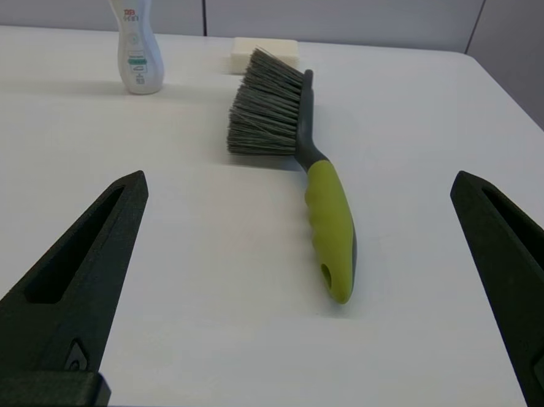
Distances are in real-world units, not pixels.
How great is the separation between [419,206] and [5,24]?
0.691 meters

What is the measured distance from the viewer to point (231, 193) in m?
0.348

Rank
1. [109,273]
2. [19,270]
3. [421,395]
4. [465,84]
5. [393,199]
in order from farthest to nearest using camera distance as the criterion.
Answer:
[465,84], [393,199], [19,270], [421,395], [109,273]

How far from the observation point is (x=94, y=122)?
16.64 inches

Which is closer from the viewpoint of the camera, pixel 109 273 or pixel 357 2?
pixel 109 273

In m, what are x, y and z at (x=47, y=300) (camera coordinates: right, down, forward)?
(-0.051, 0.022, 0.089)

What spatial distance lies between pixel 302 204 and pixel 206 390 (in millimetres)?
168

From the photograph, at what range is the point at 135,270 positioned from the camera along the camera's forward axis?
28.7 centimetres

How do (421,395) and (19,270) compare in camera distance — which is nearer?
(421,395)

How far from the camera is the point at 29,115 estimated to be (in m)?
0.428

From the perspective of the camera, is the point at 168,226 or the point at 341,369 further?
the point at 168,226

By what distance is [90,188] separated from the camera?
0.348 metres

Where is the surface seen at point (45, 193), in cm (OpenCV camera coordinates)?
(-19.9, -0.9, 34.1)

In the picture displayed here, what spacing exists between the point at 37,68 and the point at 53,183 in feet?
0.853

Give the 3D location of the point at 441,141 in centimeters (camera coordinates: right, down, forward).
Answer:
(17.6, -6.4, 41.3)

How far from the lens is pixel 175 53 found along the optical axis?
561 mm

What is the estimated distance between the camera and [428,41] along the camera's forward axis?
0.598 meters

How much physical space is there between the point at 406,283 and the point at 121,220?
23.1 centimetres

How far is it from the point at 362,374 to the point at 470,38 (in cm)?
54.9

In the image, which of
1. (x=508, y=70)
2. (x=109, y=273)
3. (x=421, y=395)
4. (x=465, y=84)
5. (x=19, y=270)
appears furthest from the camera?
(x=508, y=70)

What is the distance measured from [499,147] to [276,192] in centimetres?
24.0

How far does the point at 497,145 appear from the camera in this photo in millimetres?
410

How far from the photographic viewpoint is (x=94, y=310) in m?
0.092
